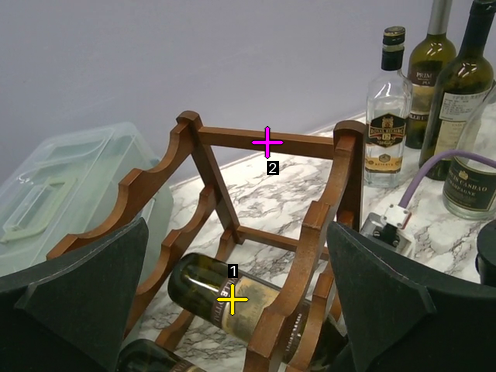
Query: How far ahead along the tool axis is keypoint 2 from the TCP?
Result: 188 millimeters.
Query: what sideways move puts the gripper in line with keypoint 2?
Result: Right: 27 millimeters.
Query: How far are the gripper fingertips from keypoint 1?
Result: 204 millimeters.
